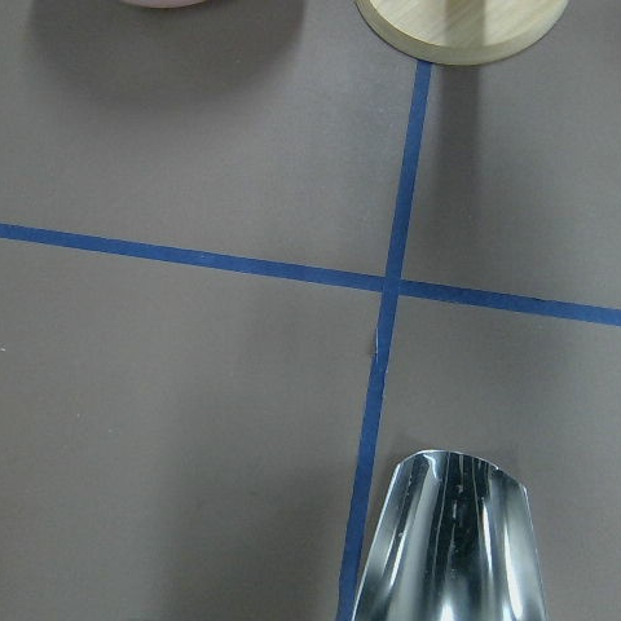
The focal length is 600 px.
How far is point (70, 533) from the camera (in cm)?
36.5
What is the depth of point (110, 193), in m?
0.409
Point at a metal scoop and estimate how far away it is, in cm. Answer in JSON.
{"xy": [453, 556], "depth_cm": 32.6}
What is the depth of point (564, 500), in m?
0.343
